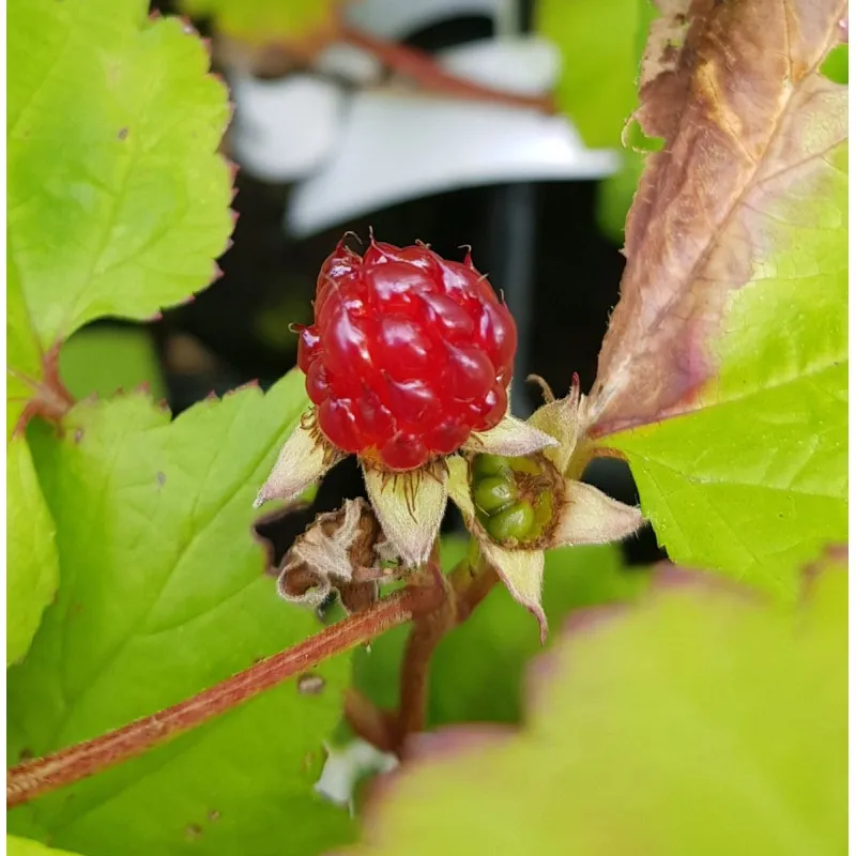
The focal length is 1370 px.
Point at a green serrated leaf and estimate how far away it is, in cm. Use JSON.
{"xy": [764, 413], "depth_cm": 9.8}
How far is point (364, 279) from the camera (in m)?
0.08
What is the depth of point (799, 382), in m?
0.10
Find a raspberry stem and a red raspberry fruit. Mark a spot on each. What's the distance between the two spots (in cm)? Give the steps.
Raspberry stem: pixel (276, 669), depth: about 8.5 cm
Red raspberry fruit: pixel (404, 354), depth: about 8.0 cm
Gap across the image: about 2.1 cm
Depth gap = 8.5 - 8.0 = 0.5 cm
Distance = sqrt(gap across the image^2 + depth gap^2) = sqrt(2.1^2 + 0.5^2) = 2.2 cm
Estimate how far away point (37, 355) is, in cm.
11.2
